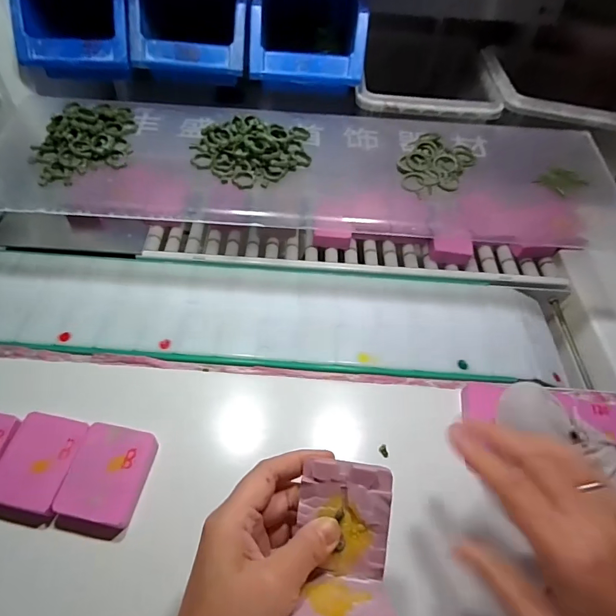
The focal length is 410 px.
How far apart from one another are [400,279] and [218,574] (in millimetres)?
333

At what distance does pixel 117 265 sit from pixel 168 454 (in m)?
0.448

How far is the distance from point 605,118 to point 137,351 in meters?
0.555

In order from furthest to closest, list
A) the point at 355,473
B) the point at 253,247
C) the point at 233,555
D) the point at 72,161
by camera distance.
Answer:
the point at 253,247, the point at 72,161, the point at 355,473, the point at 233,555

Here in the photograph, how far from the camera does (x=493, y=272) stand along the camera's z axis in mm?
493

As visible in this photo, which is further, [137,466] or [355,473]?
[137,466]

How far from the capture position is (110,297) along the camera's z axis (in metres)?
0.406

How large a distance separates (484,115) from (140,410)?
67.1cm

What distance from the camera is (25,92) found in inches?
18.54

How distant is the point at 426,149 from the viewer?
431mm

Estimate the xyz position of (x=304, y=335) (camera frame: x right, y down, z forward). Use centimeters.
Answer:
(-0.5, 2.8, 40.1)

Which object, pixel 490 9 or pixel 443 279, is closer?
pixel 443 279

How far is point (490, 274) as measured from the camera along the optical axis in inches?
19.20

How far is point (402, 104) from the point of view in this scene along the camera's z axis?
46.3cm

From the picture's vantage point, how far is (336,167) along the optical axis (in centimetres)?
44.9

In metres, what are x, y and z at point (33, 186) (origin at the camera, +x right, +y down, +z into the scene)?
(-0.252, -0.110, 0.367)

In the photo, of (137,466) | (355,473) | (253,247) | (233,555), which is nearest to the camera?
(233,555)

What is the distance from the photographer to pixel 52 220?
1.614 feet

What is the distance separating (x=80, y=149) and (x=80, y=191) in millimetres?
40

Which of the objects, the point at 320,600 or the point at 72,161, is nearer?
the point at 320,600

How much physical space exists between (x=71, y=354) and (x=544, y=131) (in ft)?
1.824

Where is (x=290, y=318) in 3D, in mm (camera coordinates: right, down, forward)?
(-19, 11, 411)

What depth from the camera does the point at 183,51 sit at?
44.7 centimetres
